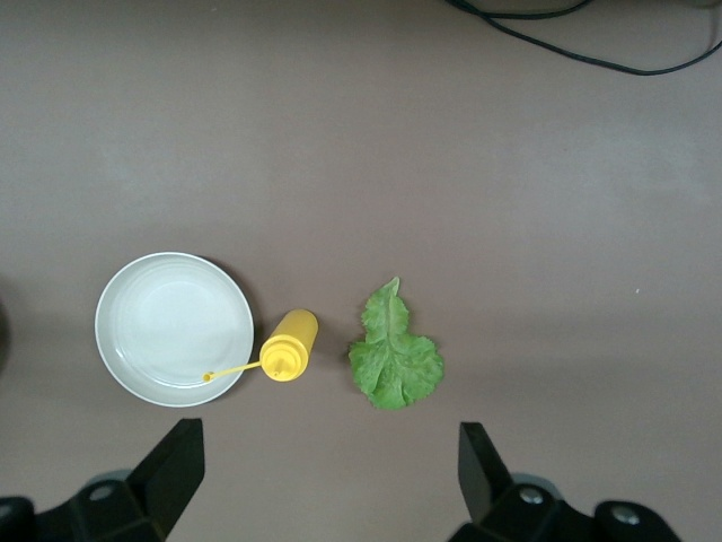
- the lettuce at pixel [394, 359] left-right offset from the jaws: right 5.3 centimetres
- the lettuce at pixel [394, 359] offset from fingertips along pointing direction: 38.7 centimetres
